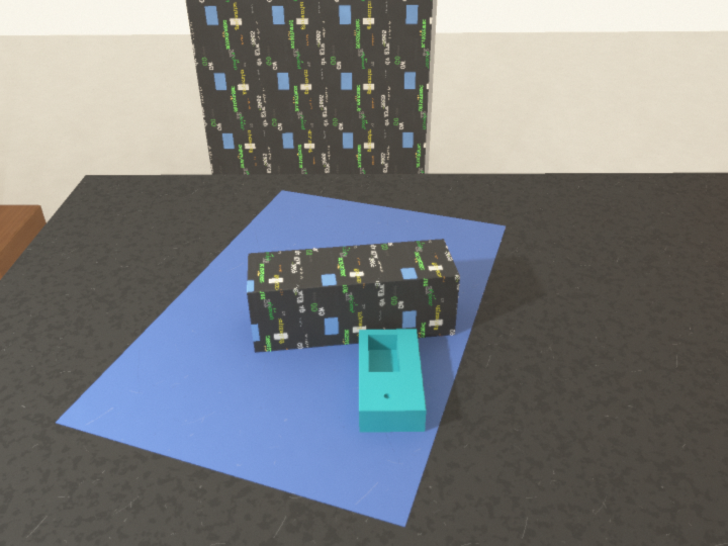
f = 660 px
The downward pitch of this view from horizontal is 34°.
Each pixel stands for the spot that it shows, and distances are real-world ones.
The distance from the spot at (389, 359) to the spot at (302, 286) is 98 mm.
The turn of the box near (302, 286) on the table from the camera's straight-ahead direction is 83°.
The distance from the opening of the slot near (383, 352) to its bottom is 17 mm.
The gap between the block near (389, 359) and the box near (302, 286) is 8 mm.
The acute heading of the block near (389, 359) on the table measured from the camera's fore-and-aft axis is 0°.
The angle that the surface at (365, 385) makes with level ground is 0°.
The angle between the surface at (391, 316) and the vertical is 0°.
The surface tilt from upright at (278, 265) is 90°.
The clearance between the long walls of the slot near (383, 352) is 25 mm.
